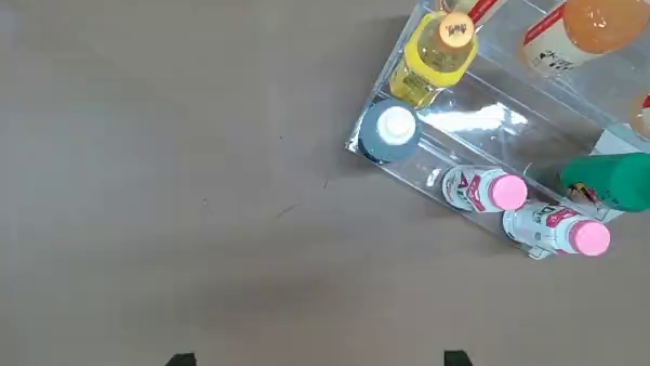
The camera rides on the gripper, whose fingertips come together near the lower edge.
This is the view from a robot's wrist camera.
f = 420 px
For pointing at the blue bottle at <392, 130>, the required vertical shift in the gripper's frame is up.
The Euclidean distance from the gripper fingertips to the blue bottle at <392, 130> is 0.31 m.
